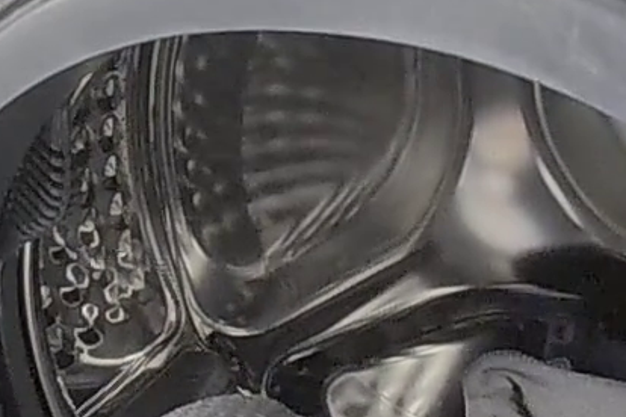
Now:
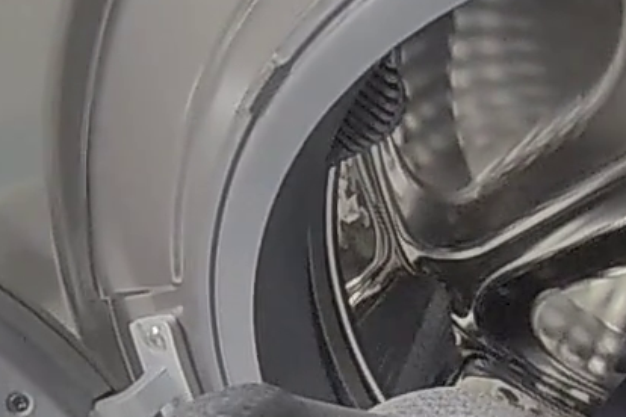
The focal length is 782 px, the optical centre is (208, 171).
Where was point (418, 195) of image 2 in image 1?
[208, 267]
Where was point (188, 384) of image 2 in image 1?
out of view
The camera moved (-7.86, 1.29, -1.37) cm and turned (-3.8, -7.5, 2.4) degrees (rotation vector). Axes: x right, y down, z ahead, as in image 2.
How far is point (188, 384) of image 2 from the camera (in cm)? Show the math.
Same point in image 1: out of view, so can't triangulate
Depth ≈ 30.8 cm
